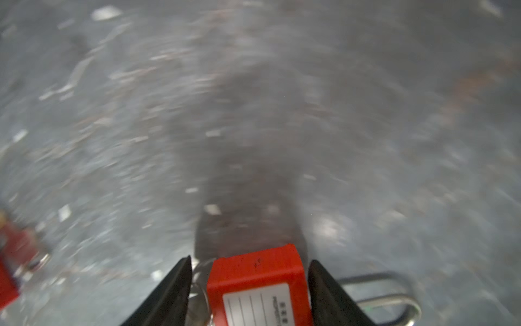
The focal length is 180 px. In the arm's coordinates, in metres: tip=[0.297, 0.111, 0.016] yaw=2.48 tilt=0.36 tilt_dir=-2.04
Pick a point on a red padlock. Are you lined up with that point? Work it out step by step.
Red padlock: pixel (259, 278)
Where the gripper would land: (247, 267)
Error right in the image ~ 0.007 m
Error up in the image ~ 0.004 m
Image right, in the arm's axes = (cos(yaw), sin(yaw)) = (cos(2.48), sin(2.48)) = (-0.789, 0.614)
Image up, in the arm's axes = (-sin(yaw), cos(yaw)) = (-0.614, -0.789)
Move = error right * image right + error up * image up = 0.007 * (-0.789, 0.614) + 0.004 * (-0.614, -0.789) = (-0.008, 0.001) m
Goal = tip + move = (0.297, 0.111) + (-0.008, 0.001) = (0.289, 0.112) m
Distance to move = sqrt((-0.008)**2 + 0.001**2) = 0.008 m
Lined up (within 0.02 m)? 0.008 < 0.02, so yes
